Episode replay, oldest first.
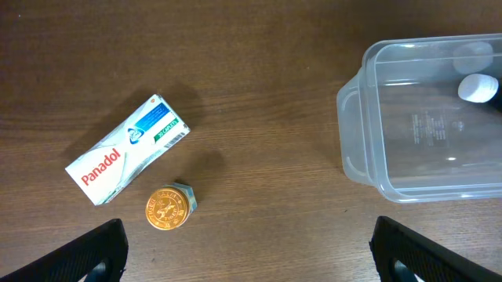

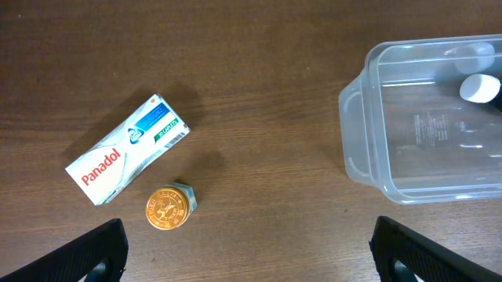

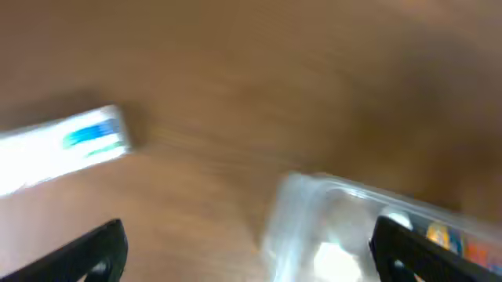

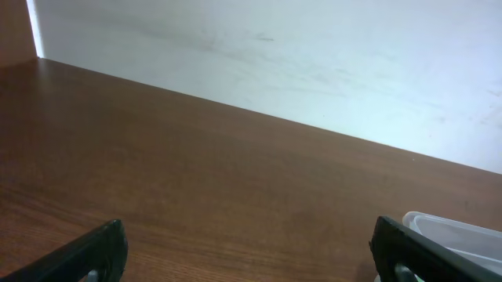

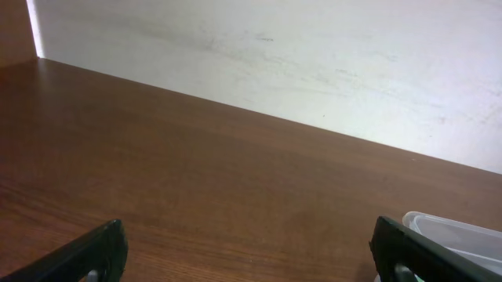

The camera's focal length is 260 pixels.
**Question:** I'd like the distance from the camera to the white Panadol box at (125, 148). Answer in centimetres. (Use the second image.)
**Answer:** Roughly 25 cm

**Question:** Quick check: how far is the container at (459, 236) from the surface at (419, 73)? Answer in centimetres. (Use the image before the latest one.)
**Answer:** Roughly 42 cm

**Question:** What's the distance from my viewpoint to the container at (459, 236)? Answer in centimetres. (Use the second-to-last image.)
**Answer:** Roughly 26 cm

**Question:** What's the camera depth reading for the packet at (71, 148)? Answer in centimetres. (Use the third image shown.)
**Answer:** Roughly 23 cm

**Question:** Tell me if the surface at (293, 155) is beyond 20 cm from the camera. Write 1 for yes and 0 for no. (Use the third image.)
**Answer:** 1

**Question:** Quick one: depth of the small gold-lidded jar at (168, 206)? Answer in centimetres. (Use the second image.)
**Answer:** Roughly 23 cm

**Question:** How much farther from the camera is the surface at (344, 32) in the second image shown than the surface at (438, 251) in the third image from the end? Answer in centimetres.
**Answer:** 25 cm

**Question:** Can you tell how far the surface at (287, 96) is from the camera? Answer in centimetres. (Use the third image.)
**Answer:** Roughly 31 cm

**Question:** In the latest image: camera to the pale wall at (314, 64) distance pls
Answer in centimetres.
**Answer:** Roughly 57 cm

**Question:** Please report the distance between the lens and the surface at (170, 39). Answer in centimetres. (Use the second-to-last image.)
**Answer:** Roughly 57 cm

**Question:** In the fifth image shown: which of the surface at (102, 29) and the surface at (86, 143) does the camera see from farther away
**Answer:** The surface at (102, 29)

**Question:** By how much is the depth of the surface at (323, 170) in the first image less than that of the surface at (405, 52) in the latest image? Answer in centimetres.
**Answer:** 24 cm

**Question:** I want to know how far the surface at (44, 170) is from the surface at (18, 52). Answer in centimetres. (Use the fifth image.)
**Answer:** Roughly 43 cm

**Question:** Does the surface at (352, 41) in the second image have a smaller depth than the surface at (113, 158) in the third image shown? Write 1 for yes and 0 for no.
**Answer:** 0

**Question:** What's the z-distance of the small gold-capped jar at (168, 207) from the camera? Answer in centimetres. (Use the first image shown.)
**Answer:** Roughly 23 cm

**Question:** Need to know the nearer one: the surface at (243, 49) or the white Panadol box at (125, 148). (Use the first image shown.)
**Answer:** The white Panadol box at (125, 148)

